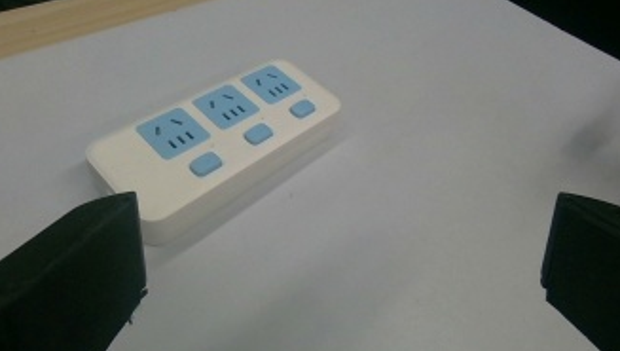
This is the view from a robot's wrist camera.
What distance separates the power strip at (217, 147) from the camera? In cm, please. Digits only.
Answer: 25.5
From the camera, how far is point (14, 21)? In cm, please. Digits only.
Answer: 37.0
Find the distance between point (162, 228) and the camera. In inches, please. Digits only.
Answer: 8.9
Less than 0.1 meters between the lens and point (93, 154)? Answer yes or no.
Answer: no
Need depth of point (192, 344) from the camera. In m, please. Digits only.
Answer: 0.211
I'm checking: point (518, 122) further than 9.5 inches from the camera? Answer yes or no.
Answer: yes
